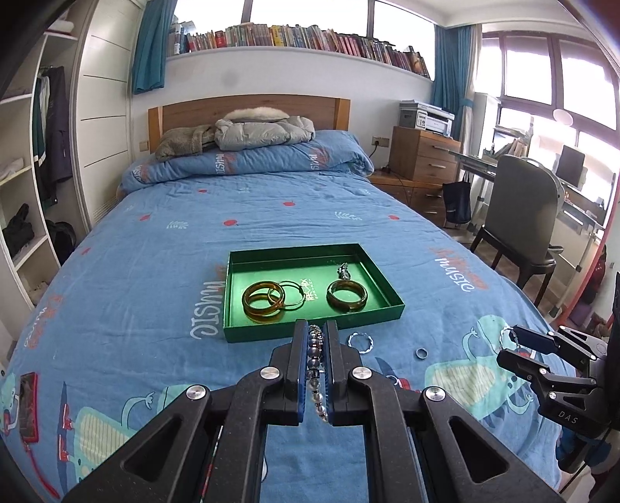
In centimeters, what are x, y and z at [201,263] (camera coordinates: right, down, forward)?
(-26.0, -0.1, 50.2)

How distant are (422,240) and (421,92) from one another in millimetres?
1885

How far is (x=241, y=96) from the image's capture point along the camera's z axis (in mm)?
1353

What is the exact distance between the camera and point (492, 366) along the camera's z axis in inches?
12.07

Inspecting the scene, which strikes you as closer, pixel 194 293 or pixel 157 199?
pixel 194 293

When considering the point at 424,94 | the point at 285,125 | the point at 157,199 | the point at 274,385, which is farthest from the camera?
the point at 424,94

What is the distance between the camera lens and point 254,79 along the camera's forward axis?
1.33m

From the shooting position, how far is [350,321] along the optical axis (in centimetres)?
37.0

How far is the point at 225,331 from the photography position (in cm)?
32.1

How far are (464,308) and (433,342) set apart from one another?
0.458 ft

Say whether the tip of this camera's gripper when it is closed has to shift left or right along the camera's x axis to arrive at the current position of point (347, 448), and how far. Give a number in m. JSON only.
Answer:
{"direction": "right", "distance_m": 0.038}

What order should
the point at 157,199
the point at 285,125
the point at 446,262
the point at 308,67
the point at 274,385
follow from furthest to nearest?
the point at 308,67 > the point at 285,125 > the point at 157,199 > the point at 446,262 > the point at 274,385

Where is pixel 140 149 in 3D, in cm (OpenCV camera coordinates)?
(-139.7, -90.8, 135.9)

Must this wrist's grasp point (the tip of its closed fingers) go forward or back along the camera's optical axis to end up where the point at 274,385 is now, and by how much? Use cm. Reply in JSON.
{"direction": "back", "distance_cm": 5.7}

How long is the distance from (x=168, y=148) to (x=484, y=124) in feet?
7.97

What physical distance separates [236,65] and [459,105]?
6.313 feet

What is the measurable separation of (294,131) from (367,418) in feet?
4.74

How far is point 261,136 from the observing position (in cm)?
116.8

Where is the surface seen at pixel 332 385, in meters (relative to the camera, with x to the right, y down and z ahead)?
(0.006, 0.043, 0.077)

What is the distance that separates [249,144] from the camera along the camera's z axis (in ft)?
3.84

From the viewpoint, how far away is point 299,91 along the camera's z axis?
1461 millimetres

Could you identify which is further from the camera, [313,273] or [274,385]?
[313,273]

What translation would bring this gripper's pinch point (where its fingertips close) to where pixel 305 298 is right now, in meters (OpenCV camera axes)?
(-0.018, 0.028, 0.302)

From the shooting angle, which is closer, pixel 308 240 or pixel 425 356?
pixel 425 356

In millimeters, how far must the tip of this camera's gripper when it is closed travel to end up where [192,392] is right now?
79

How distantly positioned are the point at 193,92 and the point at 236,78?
33.8cm

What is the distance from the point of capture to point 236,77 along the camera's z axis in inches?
50.54
